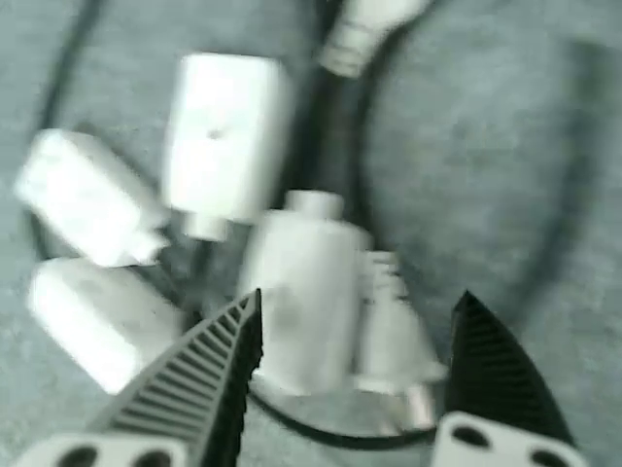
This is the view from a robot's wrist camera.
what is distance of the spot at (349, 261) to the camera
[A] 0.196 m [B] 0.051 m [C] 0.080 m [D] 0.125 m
[D]
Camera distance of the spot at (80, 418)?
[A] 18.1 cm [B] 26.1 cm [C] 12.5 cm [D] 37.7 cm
[A]
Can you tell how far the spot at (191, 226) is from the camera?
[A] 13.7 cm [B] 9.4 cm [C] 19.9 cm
[A]
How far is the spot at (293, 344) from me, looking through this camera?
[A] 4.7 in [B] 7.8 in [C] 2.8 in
[A]
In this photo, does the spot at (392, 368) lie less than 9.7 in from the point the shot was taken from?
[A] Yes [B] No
[A]
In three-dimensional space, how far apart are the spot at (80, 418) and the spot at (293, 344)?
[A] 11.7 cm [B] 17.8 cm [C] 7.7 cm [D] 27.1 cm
[A]
